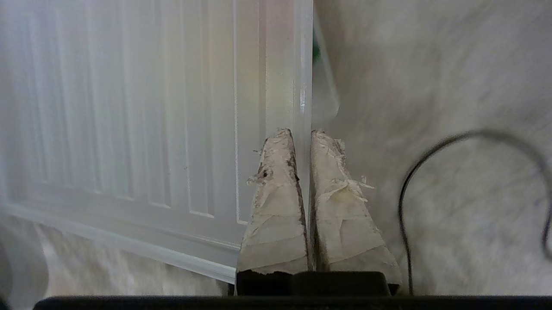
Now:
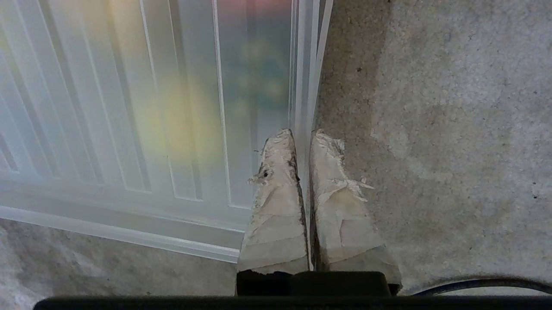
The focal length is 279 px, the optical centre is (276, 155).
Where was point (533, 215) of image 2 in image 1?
[447, 104]
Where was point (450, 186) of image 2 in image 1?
[402, 103]
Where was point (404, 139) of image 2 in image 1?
[371, 89]
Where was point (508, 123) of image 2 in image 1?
[411, 65]
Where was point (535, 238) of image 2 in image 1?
[455, 116]
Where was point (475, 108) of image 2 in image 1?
[395, 64]
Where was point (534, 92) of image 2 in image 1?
[415, 49]
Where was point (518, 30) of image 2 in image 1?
[395, 29]
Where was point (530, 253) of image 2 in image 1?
[458, 125]
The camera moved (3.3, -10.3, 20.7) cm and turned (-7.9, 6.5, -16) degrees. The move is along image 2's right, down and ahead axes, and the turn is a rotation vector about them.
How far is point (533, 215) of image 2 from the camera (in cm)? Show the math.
In image 1: (447, 104)
Lens distortion: small
Without the rotation = (447, 104) rotated by (7.9, -6.5, 16) degrees = (422, 112)
Shift in x = 422 − 533 = -111 px
Pixels from centre = 422 − 276 = 146 px
Depth = (focal length × move right − pixels from centre × move ahead) ÷ shift = (279 × 3.3 − 146 × 20.7) ÷ (-111) = (920.7 − 3022.2) ÷ (-111) = -2101.5 ÷ (-111) = 18.9 cm
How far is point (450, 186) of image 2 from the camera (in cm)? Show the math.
In image 1: (402, 103)
Lens distortion: small
Without the rotation = (402, 103) rotated by (7.9, -6.5, 16) degrees = (383, 98)
Shift in y = 98 − 186 = -88 px
Pixels from centre = 98 − 155 = -57 px
Depth = (focal length × move down − pixels from centre × move ahead) ÷ shift = (279 × (-10.3) − (-57) × 20.7) ÷ (-88) = (-2873.7 − (-1179.9)) ÷ (-88) = -1693.8 ÷ (-88) = 19.2 cm
